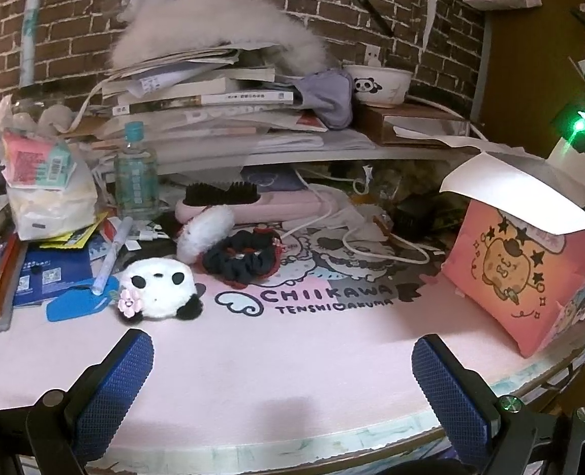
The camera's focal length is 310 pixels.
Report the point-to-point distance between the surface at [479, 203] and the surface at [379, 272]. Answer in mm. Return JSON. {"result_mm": 125}
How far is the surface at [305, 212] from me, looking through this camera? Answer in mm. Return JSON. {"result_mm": 373}
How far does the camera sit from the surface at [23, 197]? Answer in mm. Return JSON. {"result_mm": 234}
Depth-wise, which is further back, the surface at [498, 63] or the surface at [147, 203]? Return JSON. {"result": "surface at [498, 63]"}
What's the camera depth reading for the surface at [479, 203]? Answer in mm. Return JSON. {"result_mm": 270}
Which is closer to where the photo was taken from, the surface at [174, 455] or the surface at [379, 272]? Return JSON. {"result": "surface at [174, 455]"}
